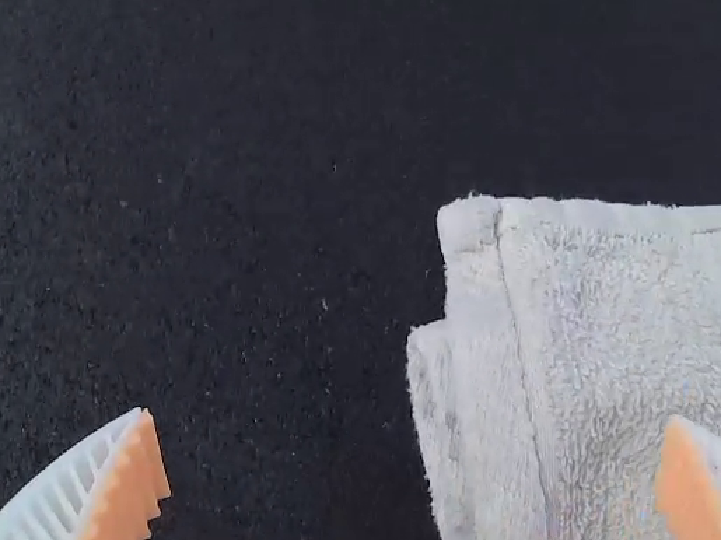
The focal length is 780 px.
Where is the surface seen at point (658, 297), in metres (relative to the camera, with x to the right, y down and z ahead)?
(0.068, 0.006, 0.167)

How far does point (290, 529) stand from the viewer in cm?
15.9

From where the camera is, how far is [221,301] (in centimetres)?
16.8

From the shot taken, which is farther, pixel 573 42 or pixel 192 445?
pixel 573 42

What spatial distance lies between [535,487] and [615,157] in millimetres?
82

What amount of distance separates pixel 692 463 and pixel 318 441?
0.265ft

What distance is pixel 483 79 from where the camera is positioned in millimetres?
181

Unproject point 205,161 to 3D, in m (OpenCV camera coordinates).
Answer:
(-0.036, -0.025, 0.173)

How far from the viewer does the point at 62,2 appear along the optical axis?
18.0 cm

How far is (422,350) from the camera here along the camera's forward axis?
0.539ft

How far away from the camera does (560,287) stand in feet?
0.541

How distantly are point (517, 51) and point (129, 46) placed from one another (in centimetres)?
9.7

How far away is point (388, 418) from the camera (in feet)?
0.542

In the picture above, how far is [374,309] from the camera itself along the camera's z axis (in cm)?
16.9

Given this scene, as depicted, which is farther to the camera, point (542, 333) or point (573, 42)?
point (573, 42)

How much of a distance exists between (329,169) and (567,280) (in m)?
0.059

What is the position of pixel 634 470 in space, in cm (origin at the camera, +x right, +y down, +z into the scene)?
(5.9, 4.3, 15.3)

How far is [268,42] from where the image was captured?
0.180 metres

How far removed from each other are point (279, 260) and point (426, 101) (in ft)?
0.168

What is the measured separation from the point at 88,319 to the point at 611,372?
117 millimetres
